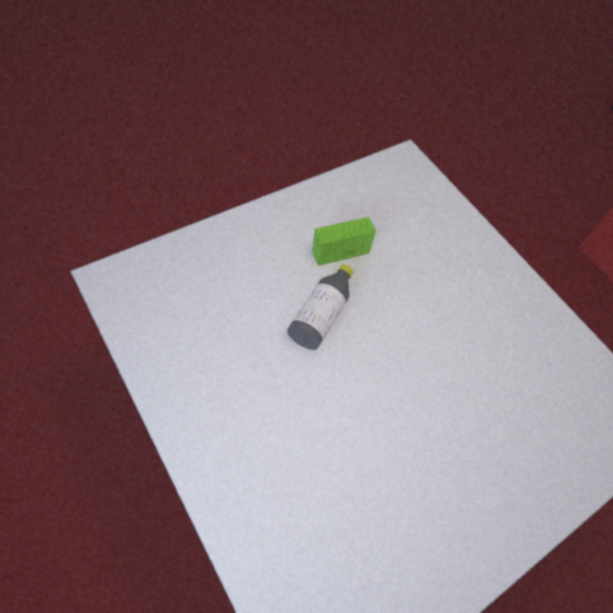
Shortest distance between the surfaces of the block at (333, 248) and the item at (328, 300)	3.4 centimetres
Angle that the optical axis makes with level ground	59°
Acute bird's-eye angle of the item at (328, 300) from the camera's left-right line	61°
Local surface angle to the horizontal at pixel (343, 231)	1°
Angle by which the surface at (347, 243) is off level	90°
